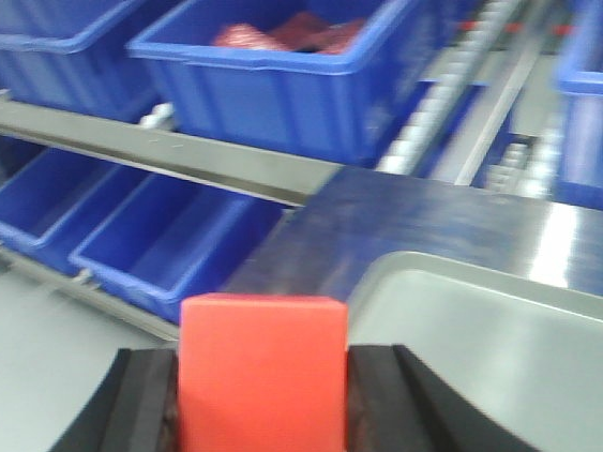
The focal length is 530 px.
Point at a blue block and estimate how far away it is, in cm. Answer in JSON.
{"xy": [180, 236], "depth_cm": 140.3}
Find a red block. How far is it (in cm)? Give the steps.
Pixel: (264, 358)
Endpoints: (179, 382), (345, 386)
Apparent span = √((345 − 179)² + (386 − 382)²) = 166 px
Physical span ≈ 3.5 cm
Distance = focal length × physical span ÷ apparent span = 530 × 3.5 ÷ 166 = 11.2 cm
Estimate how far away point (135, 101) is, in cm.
94.2
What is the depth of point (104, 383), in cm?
10.6
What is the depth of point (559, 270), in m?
0.447
